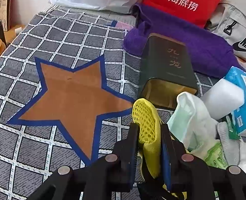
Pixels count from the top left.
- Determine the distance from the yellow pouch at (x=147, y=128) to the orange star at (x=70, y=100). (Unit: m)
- Around 0.142 meters.
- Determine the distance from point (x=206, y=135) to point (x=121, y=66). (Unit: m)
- Around 0.179 meters.
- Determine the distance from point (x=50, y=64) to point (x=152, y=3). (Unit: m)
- Around 0.354 meters.
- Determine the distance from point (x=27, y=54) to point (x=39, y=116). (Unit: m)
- Around 0.125 meters.
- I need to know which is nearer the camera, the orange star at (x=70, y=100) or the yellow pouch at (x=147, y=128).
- The yellow pouch.
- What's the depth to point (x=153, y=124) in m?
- Around 0.104 meters.
